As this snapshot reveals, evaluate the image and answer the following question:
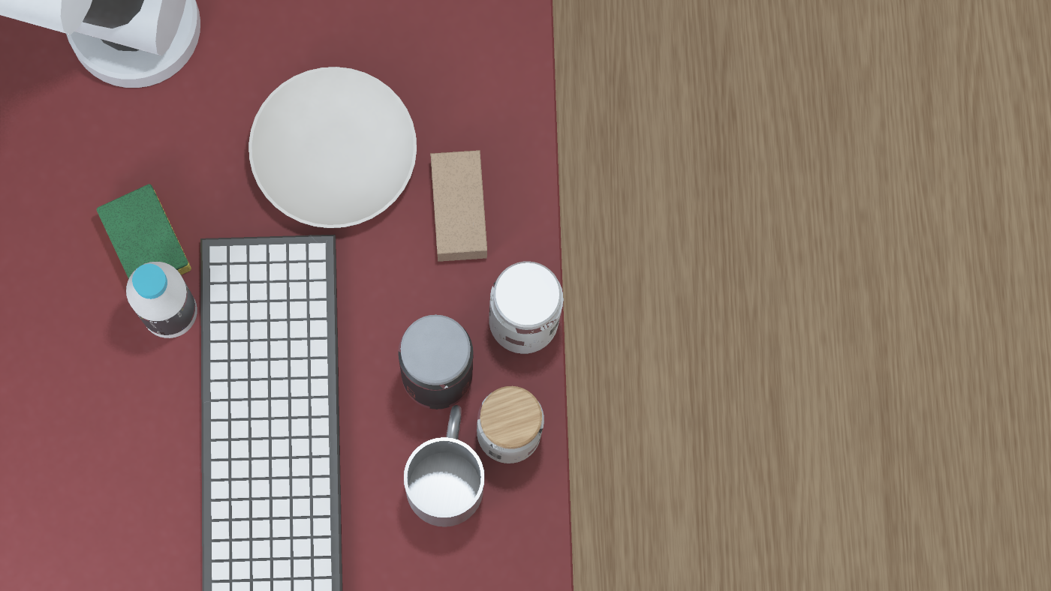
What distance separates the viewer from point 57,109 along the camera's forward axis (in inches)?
81.57

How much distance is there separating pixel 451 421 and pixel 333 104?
352 mm

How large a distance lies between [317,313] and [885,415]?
115.0cm

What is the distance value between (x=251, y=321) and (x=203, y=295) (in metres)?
0.052

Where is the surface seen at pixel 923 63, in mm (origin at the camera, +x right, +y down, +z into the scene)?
(573, -334, 3031)

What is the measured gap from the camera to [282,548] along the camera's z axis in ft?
6.465

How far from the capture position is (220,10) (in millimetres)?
2099

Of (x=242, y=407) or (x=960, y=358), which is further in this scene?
(x=960, y=358)

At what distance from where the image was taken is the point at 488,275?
2049 millimetres

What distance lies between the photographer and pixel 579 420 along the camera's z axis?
290.6 centimetres

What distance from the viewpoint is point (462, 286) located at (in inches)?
80.57

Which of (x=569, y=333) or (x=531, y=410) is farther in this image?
(x=569, y=333)

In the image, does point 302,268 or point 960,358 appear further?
point 960,358

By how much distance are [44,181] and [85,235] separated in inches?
2.73

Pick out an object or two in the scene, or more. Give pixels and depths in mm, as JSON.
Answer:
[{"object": "jar", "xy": [525, 307], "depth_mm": 1919}, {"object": "bottle", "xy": [161, 299], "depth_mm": 1917}]

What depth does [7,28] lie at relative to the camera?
208.8 cm

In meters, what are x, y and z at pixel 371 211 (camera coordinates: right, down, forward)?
(-0.148, -0.082, 2.032)

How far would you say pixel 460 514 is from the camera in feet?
6.321
